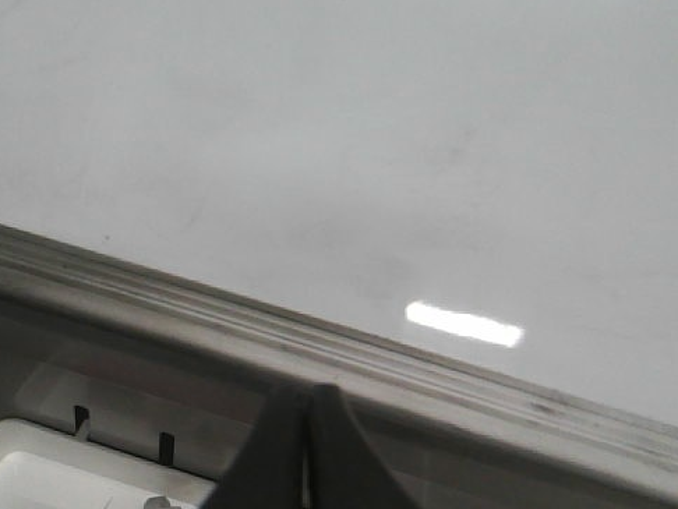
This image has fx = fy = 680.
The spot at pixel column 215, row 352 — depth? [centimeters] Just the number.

19.4

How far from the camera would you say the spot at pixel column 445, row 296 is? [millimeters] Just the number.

195

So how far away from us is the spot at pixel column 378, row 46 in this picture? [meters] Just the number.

0.198

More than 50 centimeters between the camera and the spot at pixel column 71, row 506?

No

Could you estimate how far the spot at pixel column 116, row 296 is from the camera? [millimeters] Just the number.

197

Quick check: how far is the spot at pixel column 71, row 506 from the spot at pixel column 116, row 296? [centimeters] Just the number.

16.4

